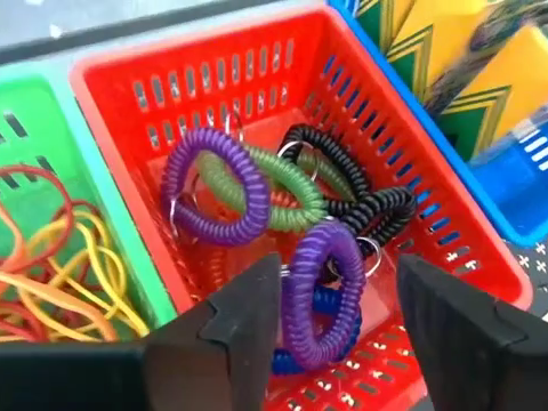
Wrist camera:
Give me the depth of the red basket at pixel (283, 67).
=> 0.180 m
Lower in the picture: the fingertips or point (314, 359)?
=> point (314, 359)
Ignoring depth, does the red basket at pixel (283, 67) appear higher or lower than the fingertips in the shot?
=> higher
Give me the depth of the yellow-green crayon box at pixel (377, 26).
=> 0.175 m
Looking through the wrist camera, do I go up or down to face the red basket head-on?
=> up
